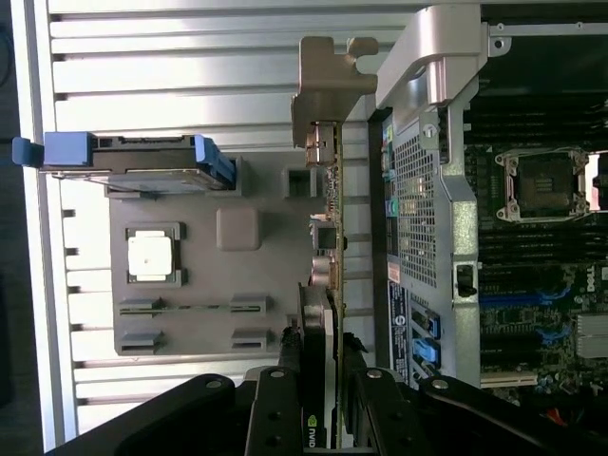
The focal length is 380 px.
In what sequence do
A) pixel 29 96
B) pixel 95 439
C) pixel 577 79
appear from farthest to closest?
pixel 29 96, pixel 577 79, pixel 95 439

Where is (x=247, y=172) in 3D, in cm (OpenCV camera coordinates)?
(-5.8, -6.2, 38.7)

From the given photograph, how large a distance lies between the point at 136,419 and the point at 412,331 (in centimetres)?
33.2

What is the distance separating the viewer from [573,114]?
38.0 centimetres

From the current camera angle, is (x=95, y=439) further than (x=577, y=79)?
No

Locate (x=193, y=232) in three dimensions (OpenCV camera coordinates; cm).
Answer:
(-11.3, 0.0, 38.6)

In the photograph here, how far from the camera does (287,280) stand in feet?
1.29

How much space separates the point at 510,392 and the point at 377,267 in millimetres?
194

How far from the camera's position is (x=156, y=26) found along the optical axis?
38.6 cm

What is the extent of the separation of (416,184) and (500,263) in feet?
0.54

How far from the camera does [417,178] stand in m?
0.29

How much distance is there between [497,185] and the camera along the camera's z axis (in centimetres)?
38.2

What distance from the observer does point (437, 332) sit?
0.25 metres

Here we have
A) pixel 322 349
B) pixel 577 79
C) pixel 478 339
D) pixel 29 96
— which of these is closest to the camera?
pixel 322 349

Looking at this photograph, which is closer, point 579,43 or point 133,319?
point 579,43

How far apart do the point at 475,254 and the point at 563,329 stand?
9.59 inches

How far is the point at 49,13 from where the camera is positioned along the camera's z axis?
38.6 centimetres

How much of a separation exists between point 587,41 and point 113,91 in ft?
1.35

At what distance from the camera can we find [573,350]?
0.39m

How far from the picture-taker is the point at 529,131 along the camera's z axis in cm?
38.1

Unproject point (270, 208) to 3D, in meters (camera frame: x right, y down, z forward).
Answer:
(-0.034, -0.025, 0.390)

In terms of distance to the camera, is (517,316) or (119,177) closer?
(119,177)

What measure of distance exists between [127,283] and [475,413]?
35.9cm
